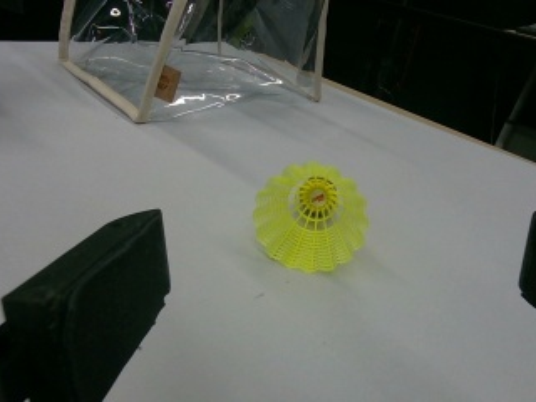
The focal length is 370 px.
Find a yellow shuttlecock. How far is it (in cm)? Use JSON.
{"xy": [309, 211], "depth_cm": 24.2}
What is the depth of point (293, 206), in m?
0.236
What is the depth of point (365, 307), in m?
0.201
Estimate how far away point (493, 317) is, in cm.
21.2
